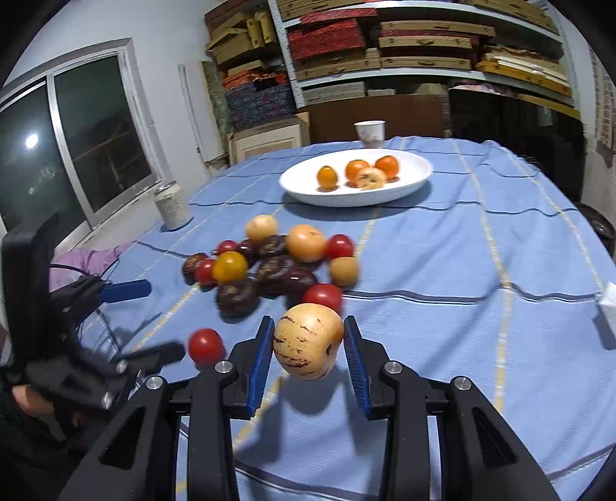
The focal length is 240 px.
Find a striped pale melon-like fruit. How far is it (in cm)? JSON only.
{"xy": [308, 333], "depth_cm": 10.4}
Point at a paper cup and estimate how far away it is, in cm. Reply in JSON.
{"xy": [370, 131], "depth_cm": 49.7}
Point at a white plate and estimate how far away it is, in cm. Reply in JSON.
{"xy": [298, 181], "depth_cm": 40.8}
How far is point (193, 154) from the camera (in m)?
1.378
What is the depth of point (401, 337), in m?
0.156
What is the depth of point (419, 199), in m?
0.311
